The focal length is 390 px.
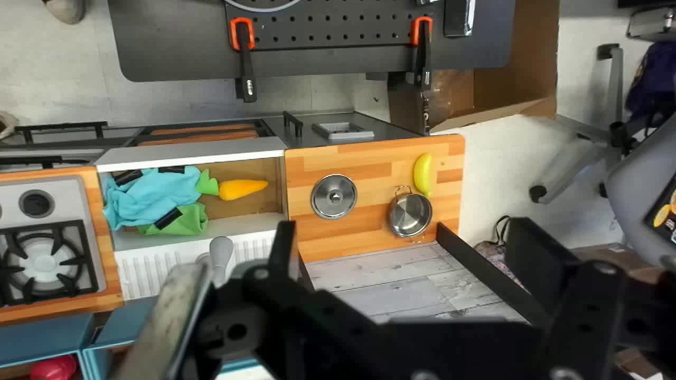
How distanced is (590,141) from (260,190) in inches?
60.85

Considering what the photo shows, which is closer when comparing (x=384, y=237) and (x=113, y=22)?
(x=113, y=22)

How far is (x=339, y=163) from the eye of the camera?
795 millimetres

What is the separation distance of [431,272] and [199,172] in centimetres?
52.5

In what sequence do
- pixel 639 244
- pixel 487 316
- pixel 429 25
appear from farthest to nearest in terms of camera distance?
pixel 639 244 → pixel 487 316 → pixel 429 25

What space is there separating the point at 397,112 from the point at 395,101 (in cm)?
4.4

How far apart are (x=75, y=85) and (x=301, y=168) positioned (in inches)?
30.97

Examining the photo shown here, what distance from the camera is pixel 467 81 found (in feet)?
4.722

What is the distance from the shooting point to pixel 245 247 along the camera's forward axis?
796 millimetres

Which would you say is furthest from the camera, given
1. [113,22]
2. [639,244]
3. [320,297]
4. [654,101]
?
[654,101]

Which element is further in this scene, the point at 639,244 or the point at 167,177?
the point at 639,244

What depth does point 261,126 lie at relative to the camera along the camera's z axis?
3.627 feet

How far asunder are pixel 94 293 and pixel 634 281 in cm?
82.4

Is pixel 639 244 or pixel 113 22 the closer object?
pixel 113 22

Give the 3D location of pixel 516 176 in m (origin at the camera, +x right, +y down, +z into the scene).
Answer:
(0.776, -0.061, 1.680)

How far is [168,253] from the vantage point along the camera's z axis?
0.741 metres

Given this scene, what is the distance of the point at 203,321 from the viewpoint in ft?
0.316

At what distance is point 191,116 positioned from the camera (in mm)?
1225

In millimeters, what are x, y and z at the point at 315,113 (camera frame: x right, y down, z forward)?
(-80, -272, 1358)

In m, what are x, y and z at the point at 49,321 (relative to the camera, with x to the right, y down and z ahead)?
(-0.497, 0.226, 0.669)

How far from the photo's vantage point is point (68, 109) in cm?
111.4

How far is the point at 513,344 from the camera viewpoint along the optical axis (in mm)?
88

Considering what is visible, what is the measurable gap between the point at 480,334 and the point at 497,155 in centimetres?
166.6
